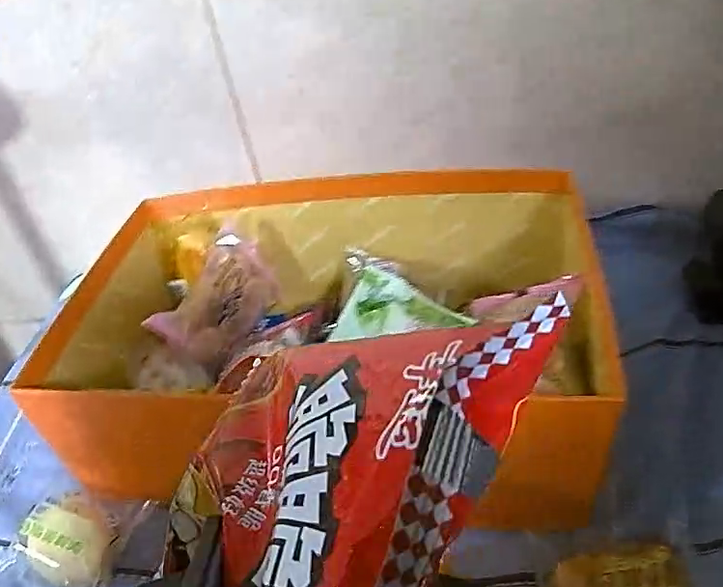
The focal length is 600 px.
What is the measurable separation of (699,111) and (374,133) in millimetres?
274

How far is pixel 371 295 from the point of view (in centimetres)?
40.2

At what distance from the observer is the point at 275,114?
0.488 meters

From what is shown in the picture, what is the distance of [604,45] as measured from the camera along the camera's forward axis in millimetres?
402

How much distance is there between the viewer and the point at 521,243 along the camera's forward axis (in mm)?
440

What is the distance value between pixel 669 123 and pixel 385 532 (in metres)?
0.467

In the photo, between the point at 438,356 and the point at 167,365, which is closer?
the point at 438,356

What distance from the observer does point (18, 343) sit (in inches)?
29.62

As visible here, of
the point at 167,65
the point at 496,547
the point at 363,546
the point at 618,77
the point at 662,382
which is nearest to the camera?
the point at 363,546

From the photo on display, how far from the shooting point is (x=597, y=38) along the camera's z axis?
400mm

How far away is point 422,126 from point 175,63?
21.4 cm

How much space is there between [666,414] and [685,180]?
0.218 metres

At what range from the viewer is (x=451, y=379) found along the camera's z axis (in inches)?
3.38

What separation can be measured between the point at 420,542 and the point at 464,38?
42.0 cm

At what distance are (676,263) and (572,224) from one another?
6.26 inches

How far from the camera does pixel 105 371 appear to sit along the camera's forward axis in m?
0.395

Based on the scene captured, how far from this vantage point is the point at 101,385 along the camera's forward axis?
38.9 centimetres

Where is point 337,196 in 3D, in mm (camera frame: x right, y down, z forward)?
(-17, -73, 442)

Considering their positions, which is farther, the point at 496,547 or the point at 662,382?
the point at 662,382

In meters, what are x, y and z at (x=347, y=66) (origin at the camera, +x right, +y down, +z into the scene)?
(-0.009, -0.182, 0.453)

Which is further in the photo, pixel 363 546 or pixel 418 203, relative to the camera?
pixel 418 203

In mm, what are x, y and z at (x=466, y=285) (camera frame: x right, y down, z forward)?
(84, -8, 471)

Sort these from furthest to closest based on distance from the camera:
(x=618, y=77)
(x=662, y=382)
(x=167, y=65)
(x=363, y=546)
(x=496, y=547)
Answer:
(x=167, y=65), (x=618, y=77), (x=662, y=382), (x=496, y=547), (x=363, y=546)
